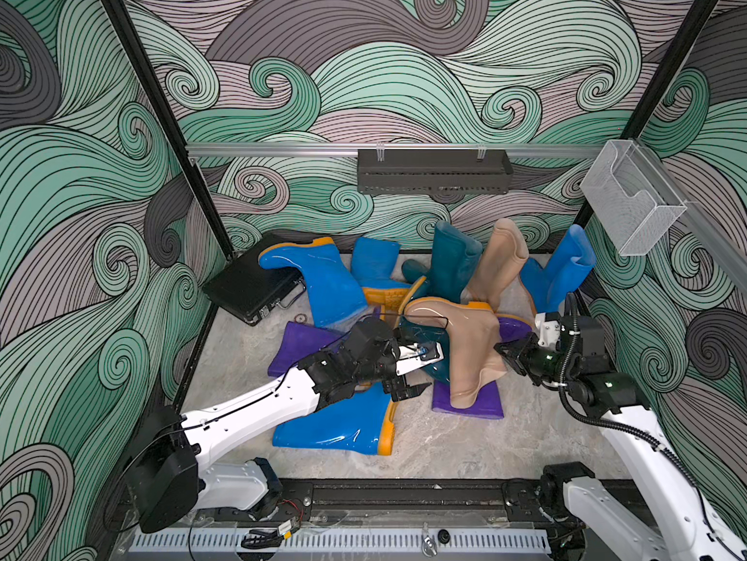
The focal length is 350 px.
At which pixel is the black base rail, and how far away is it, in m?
(415, 498), 0.765 m
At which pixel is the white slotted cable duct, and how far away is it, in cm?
(203, 541), 70.9 cm
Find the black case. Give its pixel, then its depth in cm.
(252, 291), 108.1 cm
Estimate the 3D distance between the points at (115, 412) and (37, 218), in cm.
41.9
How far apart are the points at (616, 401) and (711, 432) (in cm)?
42.9
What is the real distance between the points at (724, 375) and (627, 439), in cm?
41.4
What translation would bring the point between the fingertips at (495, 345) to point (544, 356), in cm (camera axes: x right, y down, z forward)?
5.0, -0.3, -12.4
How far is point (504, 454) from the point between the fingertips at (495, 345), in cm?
26.5
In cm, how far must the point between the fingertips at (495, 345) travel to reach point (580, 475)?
27.4
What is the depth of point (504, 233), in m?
0.92
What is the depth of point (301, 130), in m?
0.95
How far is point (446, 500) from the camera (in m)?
0.76
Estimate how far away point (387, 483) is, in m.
0.78
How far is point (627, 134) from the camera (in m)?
0.93
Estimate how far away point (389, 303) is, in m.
1.05
